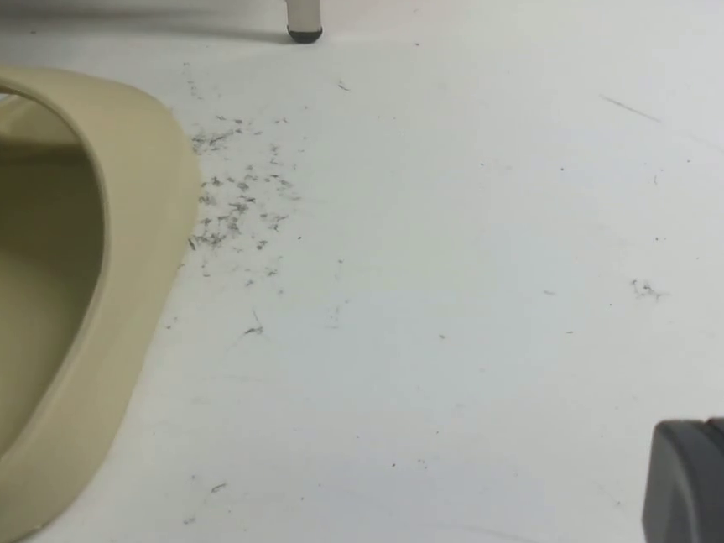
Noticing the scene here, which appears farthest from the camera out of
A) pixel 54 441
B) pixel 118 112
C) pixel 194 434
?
pixel 118 112

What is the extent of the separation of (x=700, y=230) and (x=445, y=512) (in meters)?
0.19

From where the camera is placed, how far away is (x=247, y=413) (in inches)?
10.76

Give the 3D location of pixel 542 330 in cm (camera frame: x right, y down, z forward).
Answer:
(7.2, 2.3, 30.1)

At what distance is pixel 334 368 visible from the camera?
28.8cm

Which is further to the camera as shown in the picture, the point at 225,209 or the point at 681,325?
the point at 225,209

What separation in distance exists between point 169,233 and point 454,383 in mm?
132

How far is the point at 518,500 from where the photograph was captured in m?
0.24

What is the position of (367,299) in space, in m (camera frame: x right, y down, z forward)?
(0.002, 0.012, 0.316)

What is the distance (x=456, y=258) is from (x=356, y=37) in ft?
0.73

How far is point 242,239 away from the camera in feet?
1.13

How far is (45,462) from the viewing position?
0.23 metres

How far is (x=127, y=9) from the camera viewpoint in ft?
1.73

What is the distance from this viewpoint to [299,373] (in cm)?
28.7

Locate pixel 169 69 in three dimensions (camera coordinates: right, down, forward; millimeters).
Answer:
(-115, -122, 466)

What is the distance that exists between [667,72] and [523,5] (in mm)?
122

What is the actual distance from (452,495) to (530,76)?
0.29 metres

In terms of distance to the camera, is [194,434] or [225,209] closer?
[194,434]

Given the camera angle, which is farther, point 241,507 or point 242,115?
point 242,115

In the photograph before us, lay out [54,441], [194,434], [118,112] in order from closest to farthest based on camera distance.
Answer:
[54,441], [194,434], [118,112]

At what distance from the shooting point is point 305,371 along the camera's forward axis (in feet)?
0.94

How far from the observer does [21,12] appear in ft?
1.72

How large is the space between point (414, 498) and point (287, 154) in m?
0.21
